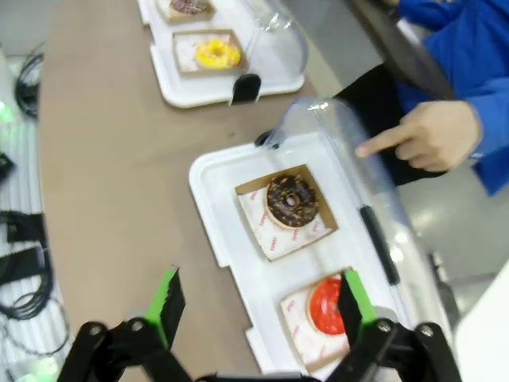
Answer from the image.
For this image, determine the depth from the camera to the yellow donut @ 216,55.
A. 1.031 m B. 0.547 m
B. 0.547 m
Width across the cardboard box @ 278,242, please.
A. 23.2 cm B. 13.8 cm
B. 13.8 cm
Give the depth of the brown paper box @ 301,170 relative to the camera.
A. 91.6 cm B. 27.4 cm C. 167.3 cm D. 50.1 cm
D. 50.1 cm
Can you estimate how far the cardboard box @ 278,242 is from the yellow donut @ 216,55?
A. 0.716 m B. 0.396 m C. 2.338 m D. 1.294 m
B. 0.396 m
